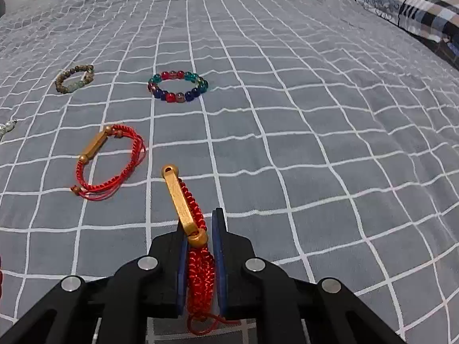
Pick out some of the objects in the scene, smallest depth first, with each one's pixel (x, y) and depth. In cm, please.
- multicolored bead bracelet: [202, 84]; 25.6 cm
- brown bead bracelet: [88, 69]; 29.0 cm

